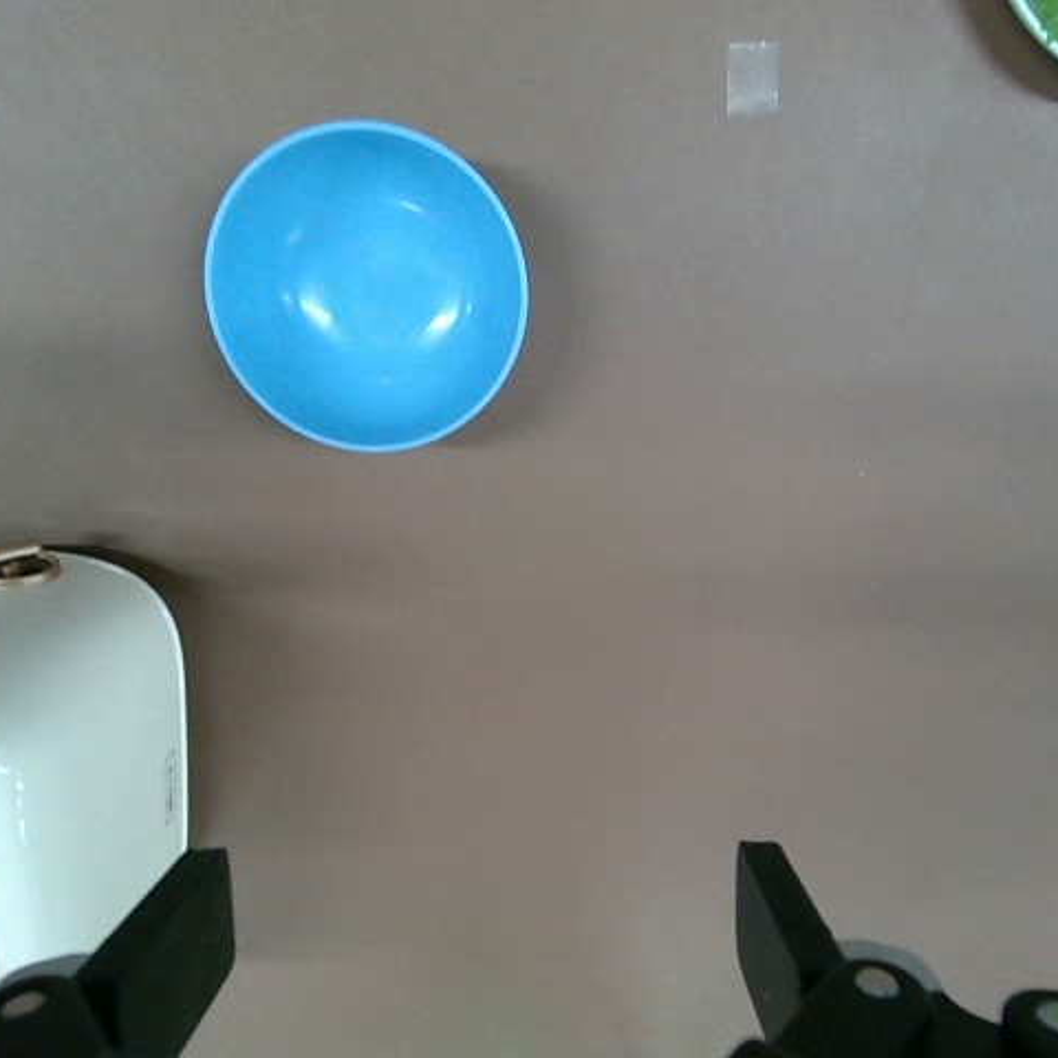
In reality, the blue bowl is 135 millimeters wide.
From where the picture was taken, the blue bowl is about 397 millimeters away.
